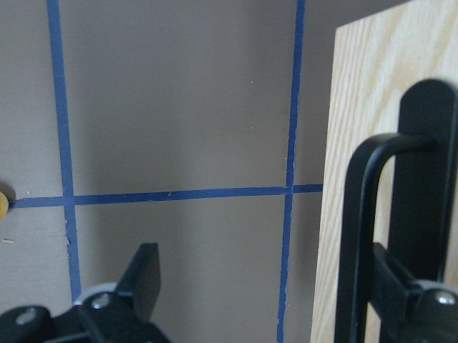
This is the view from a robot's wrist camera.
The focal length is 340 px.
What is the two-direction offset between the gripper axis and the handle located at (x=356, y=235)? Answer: 1.4 inches to the right, then 0.7 inches up
